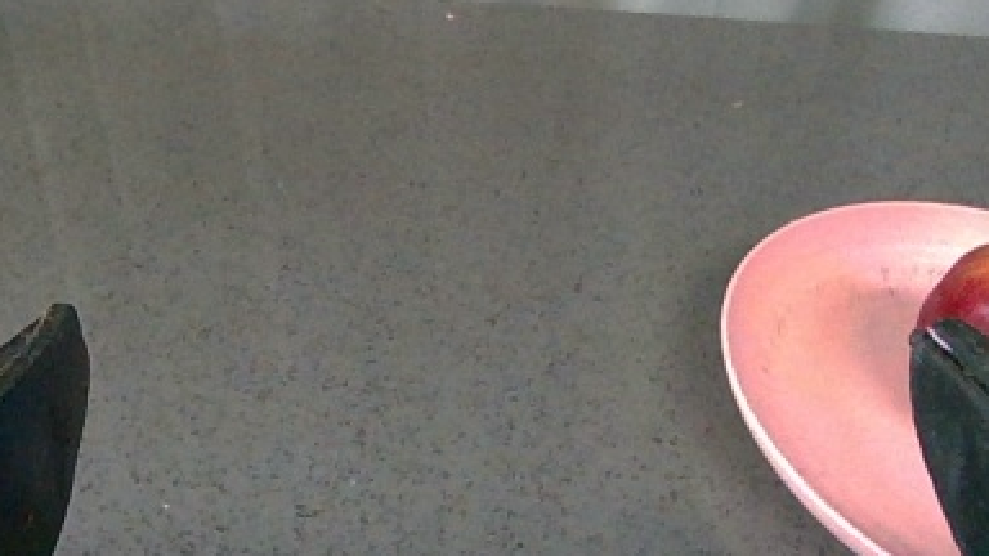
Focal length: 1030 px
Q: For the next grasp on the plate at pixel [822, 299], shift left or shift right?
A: To reach the plate at pixel [822, 299], the hand has to go right.
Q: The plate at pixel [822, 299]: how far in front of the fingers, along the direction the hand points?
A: Along the gripper's pointing direction, the plate at pixel [822, 299] lies ahead of the fingertips by 28.6 centimeters.
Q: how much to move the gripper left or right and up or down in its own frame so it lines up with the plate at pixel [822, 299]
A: In gripper coordinates, pointing the fingers straight at the plate at pixel [822, 299] calls for a shift of 18.5 centimeters to the right and 22.7 centimeters down.
